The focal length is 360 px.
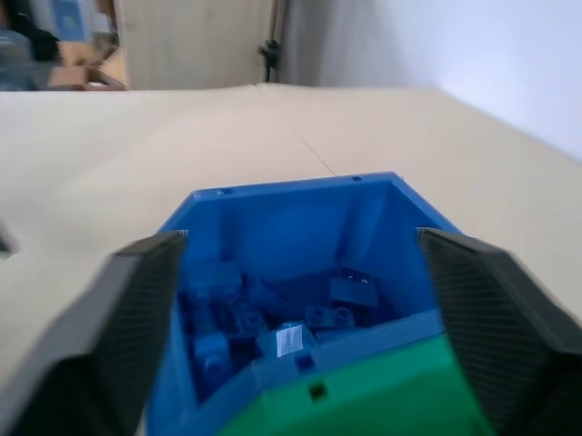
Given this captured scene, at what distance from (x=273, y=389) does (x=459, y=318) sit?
2.63 inches

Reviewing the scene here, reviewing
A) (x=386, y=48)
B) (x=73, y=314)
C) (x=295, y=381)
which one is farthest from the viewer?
(x=386, y=48)

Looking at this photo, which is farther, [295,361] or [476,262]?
[295,361]

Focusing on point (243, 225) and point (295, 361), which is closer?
point (295, 361)

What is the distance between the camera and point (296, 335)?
0.650 feet

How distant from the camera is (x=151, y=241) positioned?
8.5 cm

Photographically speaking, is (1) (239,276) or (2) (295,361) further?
(1) (239,276)

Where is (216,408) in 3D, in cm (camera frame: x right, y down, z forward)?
(-2.4, 6.6, 12.3)

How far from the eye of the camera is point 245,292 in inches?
8.87

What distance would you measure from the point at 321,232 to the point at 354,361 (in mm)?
123

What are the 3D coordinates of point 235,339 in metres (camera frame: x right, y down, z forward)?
(-0.028, 0.068, 0.199)

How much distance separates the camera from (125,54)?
2.977ft

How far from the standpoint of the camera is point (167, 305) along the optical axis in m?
0.086

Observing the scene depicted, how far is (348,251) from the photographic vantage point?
26.5 centimetres

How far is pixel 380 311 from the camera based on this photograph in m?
0.235

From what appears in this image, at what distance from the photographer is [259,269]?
9.54 inches

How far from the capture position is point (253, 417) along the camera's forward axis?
0.374 feet

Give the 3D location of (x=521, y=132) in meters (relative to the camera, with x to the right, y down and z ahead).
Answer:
(0.403, -0.145, 0.612)

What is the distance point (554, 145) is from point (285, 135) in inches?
18.43

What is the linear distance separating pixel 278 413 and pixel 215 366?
0.211 feet

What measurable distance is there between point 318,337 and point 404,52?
0.814 metres

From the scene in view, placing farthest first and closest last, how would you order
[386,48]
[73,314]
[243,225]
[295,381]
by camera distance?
[386,48] > [243,225] > [295,381] > [73,314]

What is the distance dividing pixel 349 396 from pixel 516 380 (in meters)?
0.069
